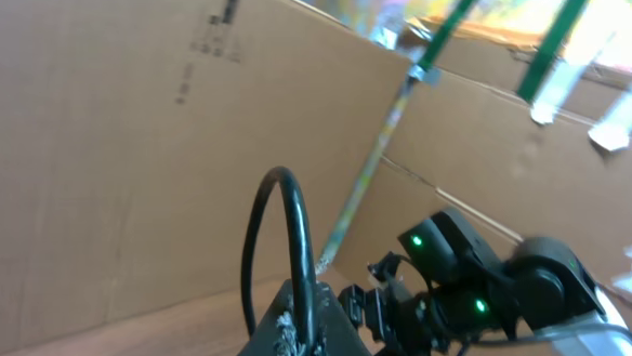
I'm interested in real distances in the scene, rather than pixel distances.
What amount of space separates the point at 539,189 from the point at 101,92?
947mm

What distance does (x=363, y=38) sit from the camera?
85.2 centimetres

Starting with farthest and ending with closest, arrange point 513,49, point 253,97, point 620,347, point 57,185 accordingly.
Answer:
point 513,49, point 253,97, point 57,185, point 620,347

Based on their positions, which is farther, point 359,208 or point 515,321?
point 359,208

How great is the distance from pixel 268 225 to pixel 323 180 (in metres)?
0.20

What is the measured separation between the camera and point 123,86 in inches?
21.70

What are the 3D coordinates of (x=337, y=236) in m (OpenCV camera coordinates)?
(0.074, 0.208, 1.257)

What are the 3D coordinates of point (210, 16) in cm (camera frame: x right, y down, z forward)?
(-17.9, -27.4, 58.8)

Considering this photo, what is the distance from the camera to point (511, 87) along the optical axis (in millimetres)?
899

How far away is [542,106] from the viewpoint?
33.53 inches

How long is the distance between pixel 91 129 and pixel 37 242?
219 millimetres

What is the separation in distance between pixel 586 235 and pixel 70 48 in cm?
104.9

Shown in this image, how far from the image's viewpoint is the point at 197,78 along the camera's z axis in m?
0.63

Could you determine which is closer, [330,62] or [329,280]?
[330,62]

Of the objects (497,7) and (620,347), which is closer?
(620,347)

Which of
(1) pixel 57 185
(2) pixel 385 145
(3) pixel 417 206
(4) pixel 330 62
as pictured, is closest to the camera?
(1) pixel 57 185

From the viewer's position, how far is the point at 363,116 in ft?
3.30

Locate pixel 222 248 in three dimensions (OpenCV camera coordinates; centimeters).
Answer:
(-23.7, 17.8, 88.8)

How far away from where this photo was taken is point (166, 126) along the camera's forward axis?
631 mm

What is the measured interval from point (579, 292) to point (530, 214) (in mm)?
639

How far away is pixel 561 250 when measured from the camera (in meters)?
0.34

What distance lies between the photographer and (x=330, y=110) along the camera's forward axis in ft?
2.97

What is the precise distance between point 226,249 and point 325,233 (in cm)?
38.9
